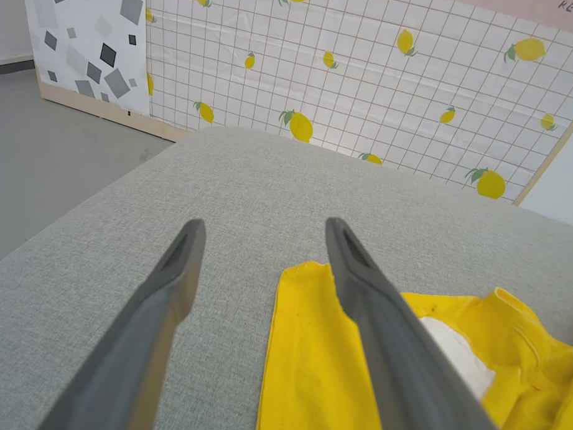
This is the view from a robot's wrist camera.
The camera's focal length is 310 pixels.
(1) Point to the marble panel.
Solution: I can't see the marble panel here.
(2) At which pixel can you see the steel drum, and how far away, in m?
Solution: I can't spot any steel drum.
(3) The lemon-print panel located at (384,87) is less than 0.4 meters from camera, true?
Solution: nope
